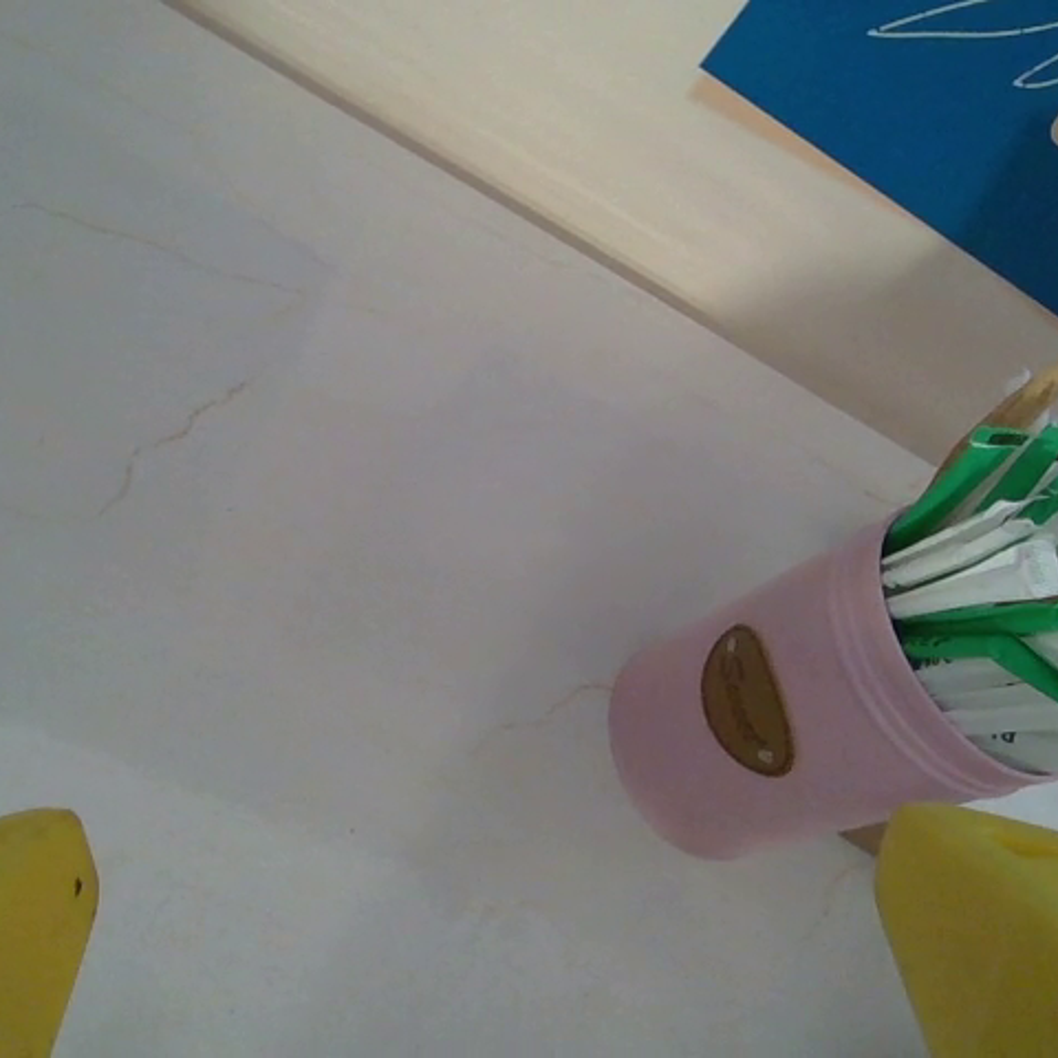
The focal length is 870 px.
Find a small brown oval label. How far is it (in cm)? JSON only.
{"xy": [746, 715], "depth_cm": 32.6}
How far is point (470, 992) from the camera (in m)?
0.315
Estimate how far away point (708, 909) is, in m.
0.379
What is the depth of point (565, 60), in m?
0.482
